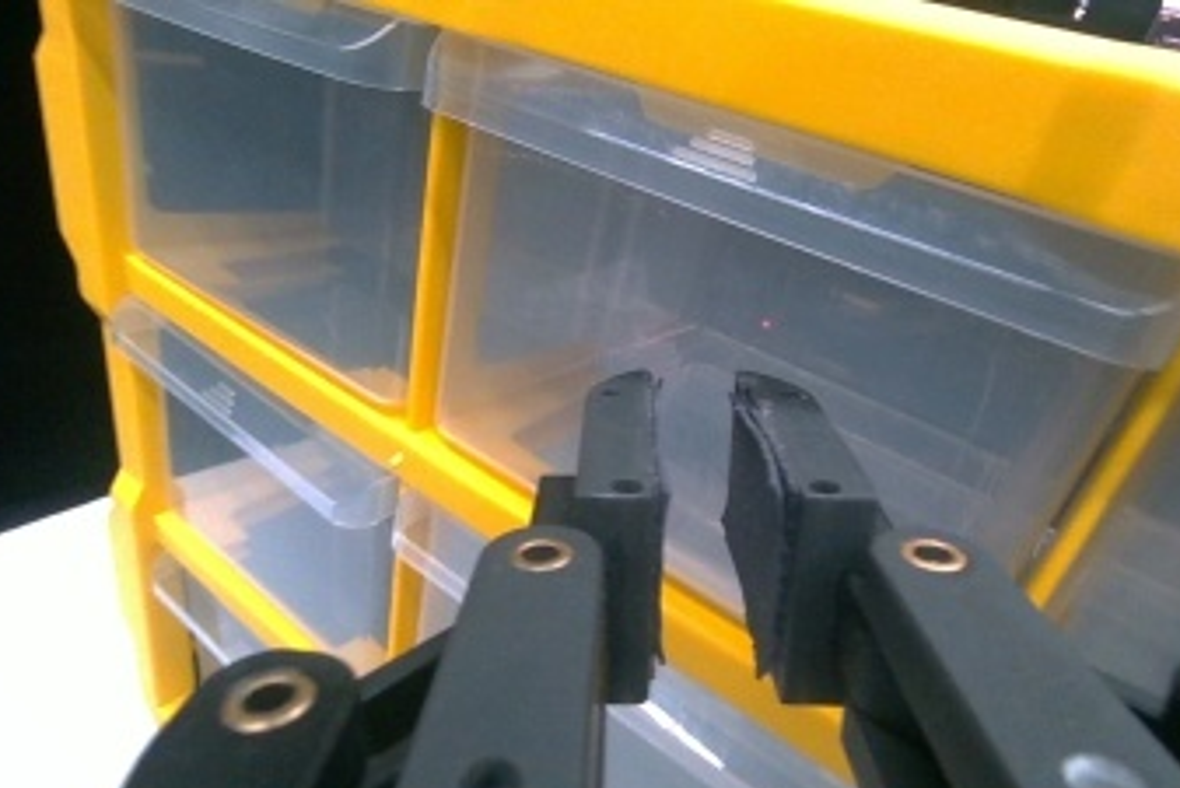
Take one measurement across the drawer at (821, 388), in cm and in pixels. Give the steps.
Physical span ≈ 11.4 cm
Endpoints: (455, 270), (1078, 472)
Span in the image = √((1078 - 455)² + (472 - 270)²) = 655 px
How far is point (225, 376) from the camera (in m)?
0.20
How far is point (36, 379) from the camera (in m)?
0.42
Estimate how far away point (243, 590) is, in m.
0.24
